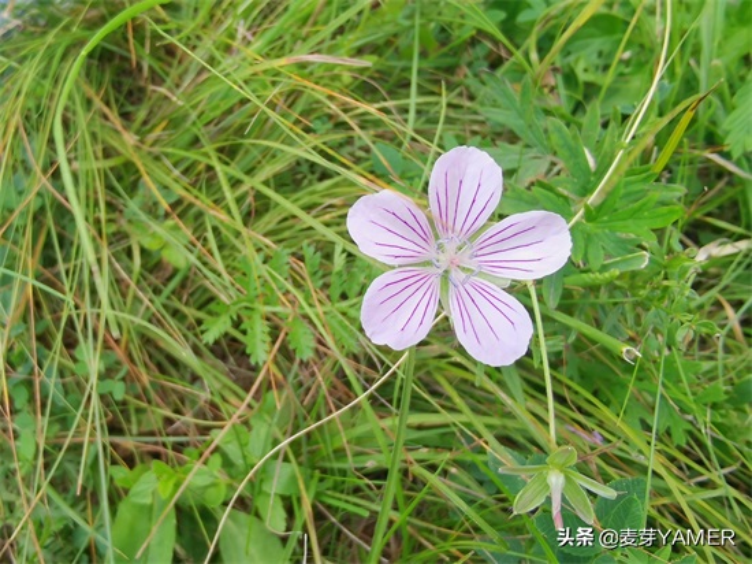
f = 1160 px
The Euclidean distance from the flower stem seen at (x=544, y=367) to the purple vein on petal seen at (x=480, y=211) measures 0.026 m.
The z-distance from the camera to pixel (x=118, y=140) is 0.241 m.
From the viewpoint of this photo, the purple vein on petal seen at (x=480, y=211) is 0.182 m away.
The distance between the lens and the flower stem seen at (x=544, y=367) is 0.182 m.
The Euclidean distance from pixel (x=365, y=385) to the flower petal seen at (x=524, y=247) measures 0.053 m.
